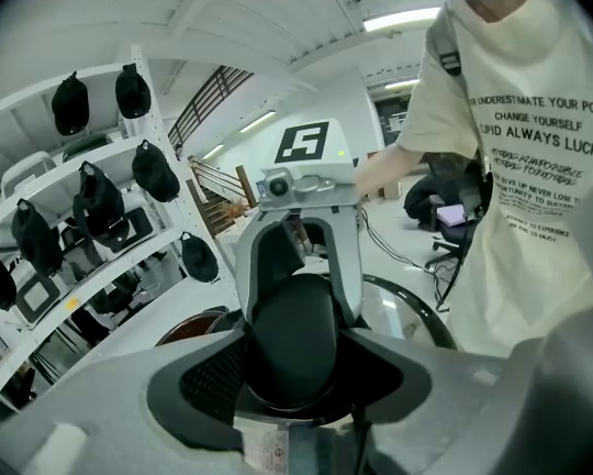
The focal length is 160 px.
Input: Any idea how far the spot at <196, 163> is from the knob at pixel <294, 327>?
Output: roughly 6.116 meters
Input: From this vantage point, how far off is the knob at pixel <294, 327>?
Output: roughly 0.082 meters
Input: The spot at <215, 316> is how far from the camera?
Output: roughly 0.301 meters
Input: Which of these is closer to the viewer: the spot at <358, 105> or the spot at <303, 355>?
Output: the spot at <303, 355>
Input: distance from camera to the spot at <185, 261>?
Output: roughly 0.612 meters
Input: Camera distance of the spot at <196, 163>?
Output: roughly 4.658 meters
